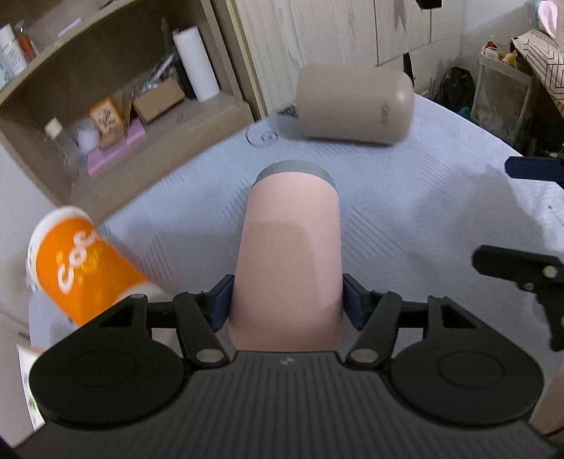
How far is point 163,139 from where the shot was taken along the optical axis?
494mm

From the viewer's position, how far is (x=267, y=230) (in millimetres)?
129

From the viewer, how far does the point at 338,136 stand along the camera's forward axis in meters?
0.242

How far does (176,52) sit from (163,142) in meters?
0.218

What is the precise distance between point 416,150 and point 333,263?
17.6cm

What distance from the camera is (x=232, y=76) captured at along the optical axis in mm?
510

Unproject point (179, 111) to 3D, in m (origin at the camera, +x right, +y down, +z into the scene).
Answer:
(-0.248, -0.253, 0.552)

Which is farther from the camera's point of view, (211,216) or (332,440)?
(211,216)

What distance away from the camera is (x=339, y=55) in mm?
548

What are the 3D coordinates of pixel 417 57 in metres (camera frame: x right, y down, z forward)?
(0.484, -0.582, 0.736)

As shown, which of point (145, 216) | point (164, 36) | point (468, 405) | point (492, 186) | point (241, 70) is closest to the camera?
point (468, 405)

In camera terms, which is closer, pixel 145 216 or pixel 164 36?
pixel 145 216

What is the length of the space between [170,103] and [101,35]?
312 millimetres

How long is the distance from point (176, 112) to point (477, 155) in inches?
23.57

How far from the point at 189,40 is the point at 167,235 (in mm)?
463

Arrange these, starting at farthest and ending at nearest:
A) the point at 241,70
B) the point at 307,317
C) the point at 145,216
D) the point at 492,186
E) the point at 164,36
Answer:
the point at 164,36, the point at 241,70, the point at 145,216, the point at 492,186, the point at 307,317

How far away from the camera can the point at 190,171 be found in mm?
269

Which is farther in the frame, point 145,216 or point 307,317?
point 145,216

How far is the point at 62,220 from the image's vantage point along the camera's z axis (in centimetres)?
16.1

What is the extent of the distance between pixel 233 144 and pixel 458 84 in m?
1.156

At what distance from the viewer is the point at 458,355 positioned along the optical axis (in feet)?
0.167

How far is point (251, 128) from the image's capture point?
11.62 inches

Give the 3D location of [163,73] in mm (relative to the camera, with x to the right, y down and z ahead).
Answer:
(-319, -377, 559)
